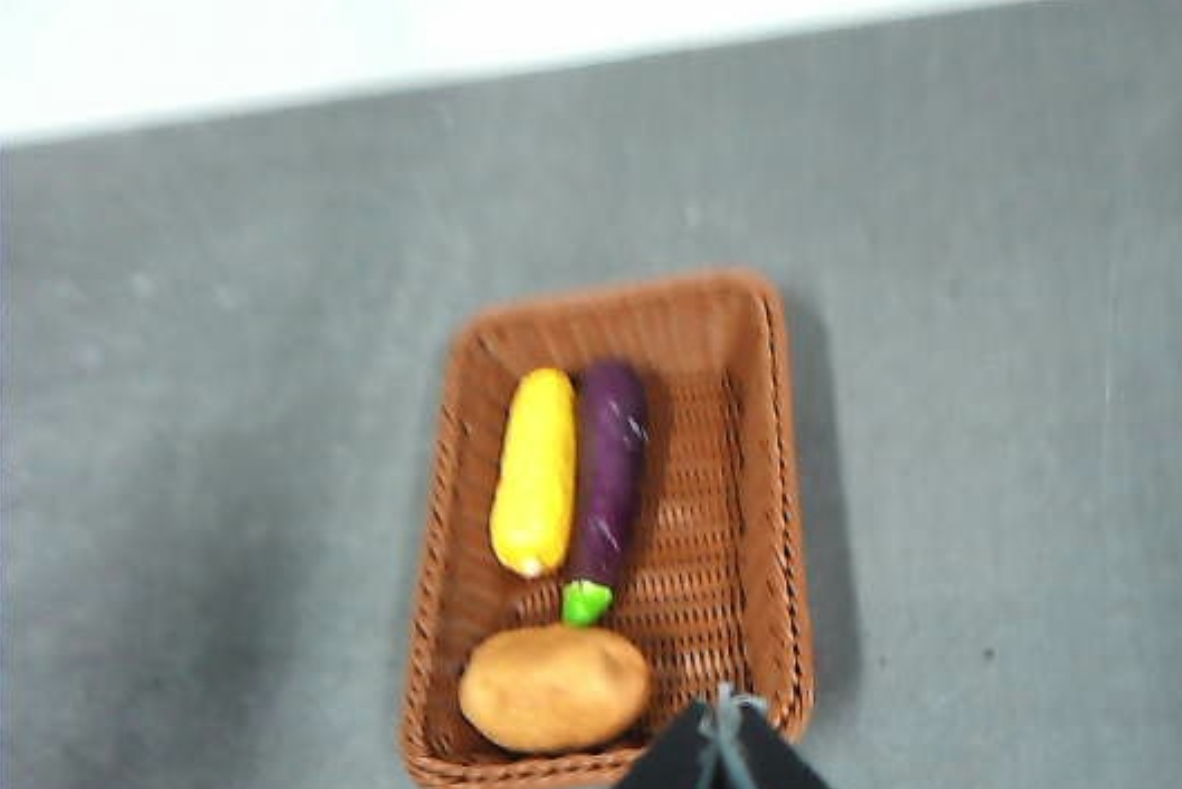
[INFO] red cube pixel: No red cube in this image
[INFO] pixel of the dark purple eggplant: 606,474
